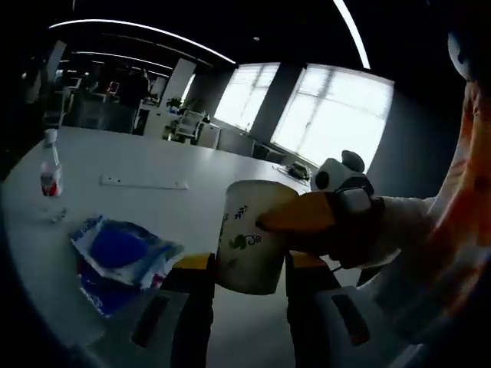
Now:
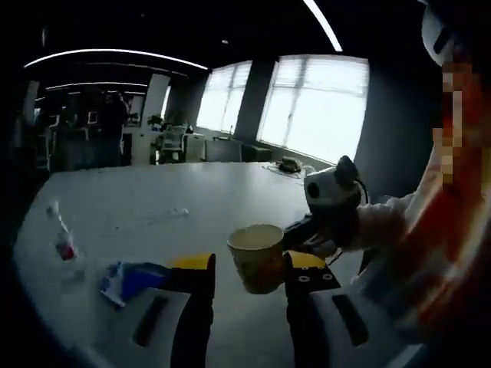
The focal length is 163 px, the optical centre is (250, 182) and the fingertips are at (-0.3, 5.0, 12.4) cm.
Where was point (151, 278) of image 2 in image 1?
[130, 238]
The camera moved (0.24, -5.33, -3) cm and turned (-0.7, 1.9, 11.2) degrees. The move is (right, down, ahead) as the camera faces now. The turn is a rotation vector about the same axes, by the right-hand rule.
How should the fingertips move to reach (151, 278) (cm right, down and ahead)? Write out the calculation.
Match in image 1: (130, 238)
Lens distortion: too large to triangulate
Estimated depth ≈ 22.4 cm
Right of the camera ≈ -18.6 cm
Down from the camera ≈ 18.2 cm
Offset = (right, down, depth) − fingertips = (-18.6, 18.2, 22.4) − (-0.3, 5.0, 12.4) = (-18.3, 13.2, 10.0) cm
Between the fingers? no
